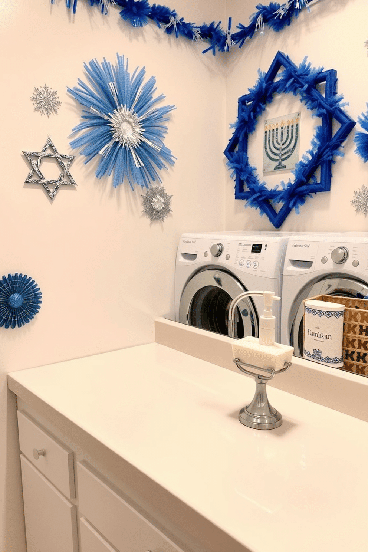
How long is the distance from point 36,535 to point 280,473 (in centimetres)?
109

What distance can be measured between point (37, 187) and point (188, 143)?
0.77 metres

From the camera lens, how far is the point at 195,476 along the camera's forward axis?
895mm

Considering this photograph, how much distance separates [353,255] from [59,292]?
41.9 inches

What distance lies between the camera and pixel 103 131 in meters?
1.68

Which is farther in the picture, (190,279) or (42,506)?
(190,279)

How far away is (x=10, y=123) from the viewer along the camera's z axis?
4.82ft

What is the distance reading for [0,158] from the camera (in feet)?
4.78

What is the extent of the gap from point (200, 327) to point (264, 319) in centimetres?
85

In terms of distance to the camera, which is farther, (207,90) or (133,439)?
(207,90)

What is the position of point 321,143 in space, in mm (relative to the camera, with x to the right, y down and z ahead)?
(549, -531, 1721)

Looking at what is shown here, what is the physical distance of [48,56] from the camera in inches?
60.6

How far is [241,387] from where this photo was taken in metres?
1.38

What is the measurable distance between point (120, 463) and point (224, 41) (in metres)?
1.93

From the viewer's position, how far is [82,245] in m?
1.69

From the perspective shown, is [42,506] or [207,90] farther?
[207,90]

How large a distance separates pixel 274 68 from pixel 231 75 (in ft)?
0.98

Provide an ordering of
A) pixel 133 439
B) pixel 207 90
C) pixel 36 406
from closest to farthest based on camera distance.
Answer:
pixel 133 439 < pixel 36 406 < pixel 207 90

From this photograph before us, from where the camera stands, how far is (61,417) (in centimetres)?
121

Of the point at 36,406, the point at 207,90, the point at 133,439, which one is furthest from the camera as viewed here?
the point at 207,90

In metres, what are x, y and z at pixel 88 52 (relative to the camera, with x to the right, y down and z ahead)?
(-0.37, -0.85, 1.64)

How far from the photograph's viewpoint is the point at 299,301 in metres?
1.50

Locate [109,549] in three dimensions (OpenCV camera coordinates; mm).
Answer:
(-189, 691, 1086)
